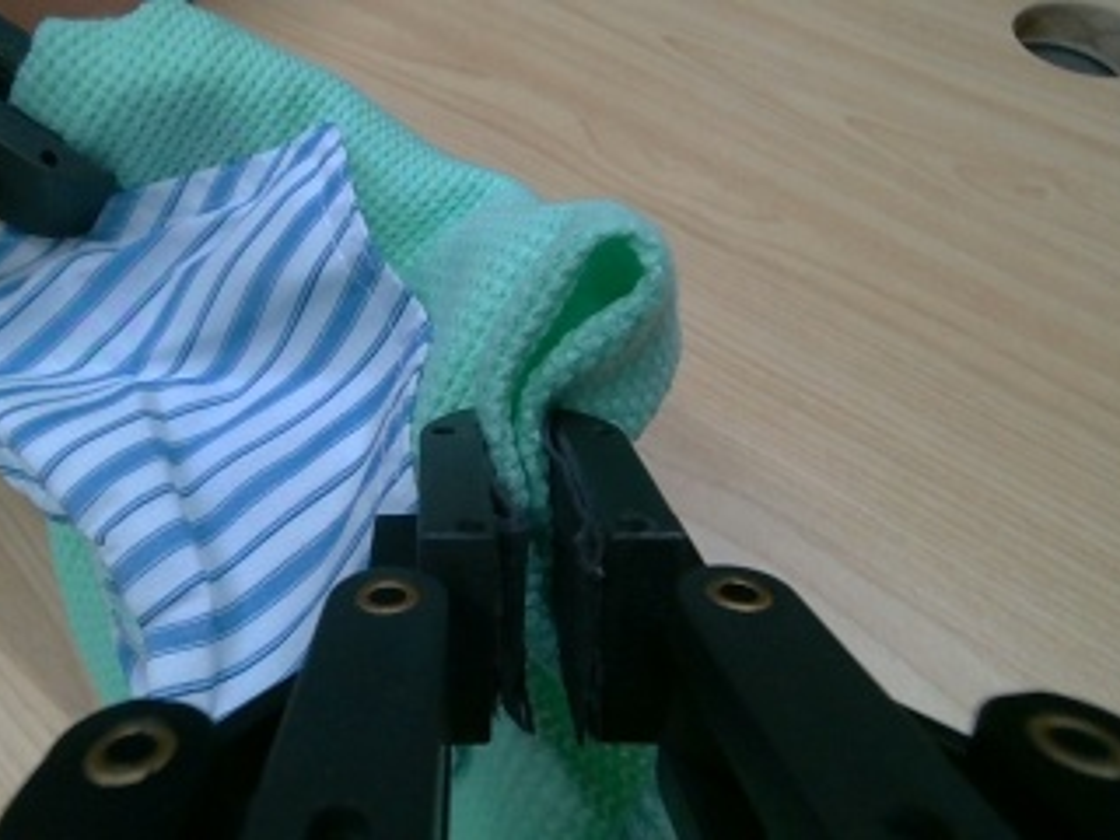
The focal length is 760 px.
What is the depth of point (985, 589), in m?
0.177
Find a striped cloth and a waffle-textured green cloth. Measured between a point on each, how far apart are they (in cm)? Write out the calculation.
Striped cloth: at (166, 362), depth: about 15.5 cm
Waffle-textured green cloth: at (166, 92), depth: about 14.2 cm
Offset across the image: about 5.0 cm
Depth offset = 15.5 - 14.2 = 1.3 cm
Total distance = sqrt(offset across the image^2 + depth offset^2) = sqrt(5.0^2 + 1.3^2) = 5.2 cm
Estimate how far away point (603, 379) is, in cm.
9.9
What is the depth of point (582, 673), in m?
0.078
